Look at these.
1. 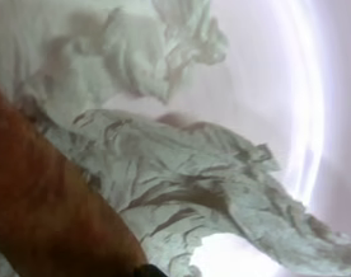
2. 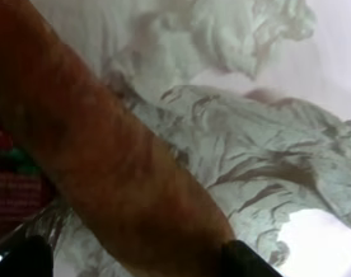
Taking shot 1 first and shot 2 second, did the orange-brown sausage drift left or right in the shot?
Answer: right
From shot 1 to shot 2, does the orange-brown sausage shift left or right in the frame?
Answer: right
